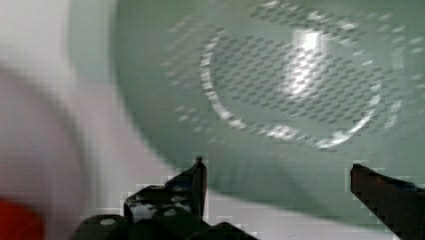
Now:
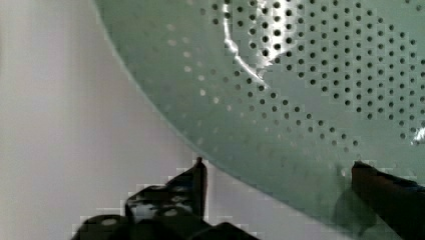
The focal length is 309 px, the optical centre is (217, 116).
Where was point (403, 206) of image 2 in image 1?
on the gripper
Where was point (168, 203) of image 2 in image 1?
on the gripper
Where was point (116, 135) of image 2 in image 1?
out of view
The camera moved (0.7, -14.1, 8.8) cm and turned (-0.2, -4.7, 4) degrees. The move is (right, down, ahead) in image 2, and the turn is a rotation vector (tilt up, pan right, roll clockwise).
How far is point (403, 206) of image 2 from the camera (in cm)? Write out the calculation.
Match in image 1: it moves with the camera, so can't triangulate
Depth by eye ≈ 12.5 cm
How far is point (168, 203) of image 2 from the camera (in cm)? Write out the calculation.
Match in image 1: it moves with the camera, so can't triangulate
Depth by eye ≈ 11.1 cm
